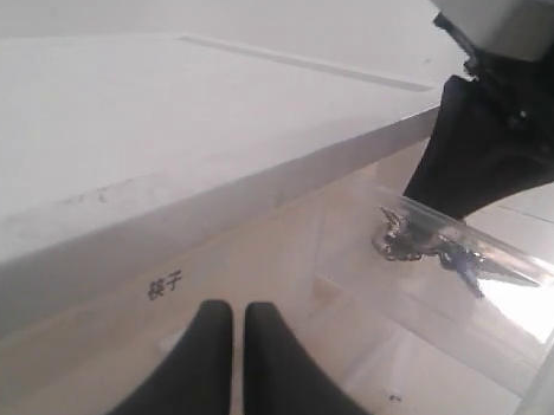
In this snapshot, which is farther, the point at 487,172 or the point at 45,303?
the point at 487,172

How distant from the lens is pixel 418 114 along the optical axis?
0.234m

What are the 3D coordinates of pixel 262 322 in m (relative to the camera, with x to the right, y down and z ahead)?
(-0.003, 0.020, 0.104)

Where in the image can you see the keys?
[427,245]

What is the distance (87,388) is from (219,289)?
0.049 meters

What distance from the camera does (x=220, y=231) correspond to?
0.495 feet

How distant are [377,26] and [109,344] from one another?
2.991 feet

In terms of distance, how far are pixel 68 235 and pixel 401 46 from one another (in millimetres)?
1027

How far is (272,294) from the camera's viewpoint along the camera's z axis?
0.679ft

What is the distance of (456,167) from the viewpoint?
0.817 ft

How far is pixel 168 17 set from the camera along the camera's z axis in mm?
617

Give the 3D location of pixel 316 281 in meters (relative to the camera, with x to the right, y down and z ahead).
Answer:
(0.016, 0.030, 0.233)

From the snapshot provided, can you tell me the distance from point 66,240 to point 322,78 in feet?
0.736

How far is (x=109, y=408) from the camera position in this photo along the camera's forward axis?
0.505ft

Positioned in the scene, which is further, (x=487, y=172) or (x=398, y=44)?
(x=398, y=44)

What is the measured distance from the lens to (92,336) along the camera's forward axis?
141mm

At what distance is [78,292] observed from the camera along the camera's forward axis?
0.119 m

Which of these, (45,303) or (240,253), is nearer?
(45,303)
